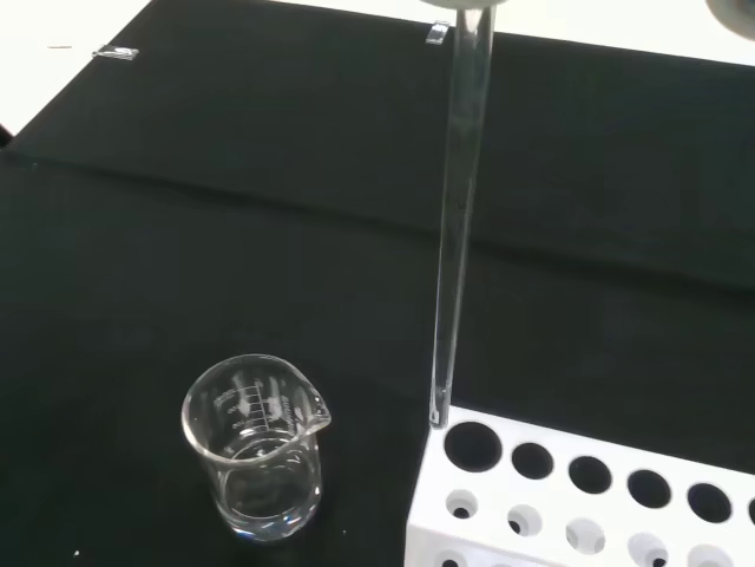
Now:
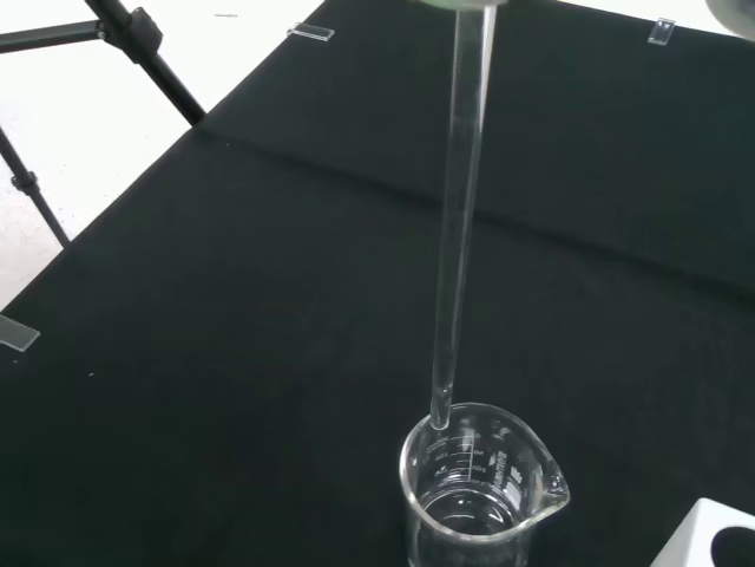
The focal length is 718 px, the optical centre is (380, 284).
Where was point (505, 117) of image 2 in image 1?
[302, 118]
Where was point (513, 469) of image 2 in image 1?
[296, 410]
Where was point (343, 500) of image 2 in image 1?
[158, 467]
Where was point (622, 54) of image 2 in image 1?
[404, 55]
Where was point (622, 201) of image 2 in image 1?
[404, 182]
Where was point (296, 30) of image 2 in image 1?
[100, 51]
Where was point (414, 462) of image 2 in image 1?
[197, 417]
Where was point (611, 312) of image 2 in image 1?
[395, 276]
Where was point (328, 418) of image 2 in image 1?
[142, 400]
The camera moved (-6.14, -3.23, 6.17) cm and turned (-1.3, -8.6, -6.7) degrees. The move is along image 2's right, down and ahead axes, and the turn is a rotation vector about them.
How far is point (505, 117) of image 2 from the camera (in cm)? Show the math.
Match in image 1: (302, 118)
Lens distortion: small
Without the rotation = (302, 118) rotated by (1.3, 8.6, 6.7) degrees = (431, 100)
Disparity in x = 431 - 505 = -74 px
Pixels from centre = 431 - 380 = 51 px
Depth = (focal length · move right - pixels from centre · move ahead) / disparity = (718 · (-6.14) - 51 · 6.17) / (-74) = (-4408.52 - 314.67) / (-74) = -4723.19 / (-74) = 63.8 cm
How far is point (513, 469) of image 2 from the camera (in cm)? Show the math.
Match in image 1: (296, 410)
Lens distortion: small
Without the rotation = (296, 410) rotated by (1.3, 8.6, 6.7) degrees = (391, 388)
Disparity in x = 391 - 513 = -122 px
Pixels from centre = 391 - 380 = 11 px
Depth = (focal length · move right - pixels from centre · move ahead) / disparity = (718 · (-6.14) - 11 · 6.17) / (-122) = (-4408.52 - 67.87) / (-122) = -4476.39 / (-122) = 36.7 cm
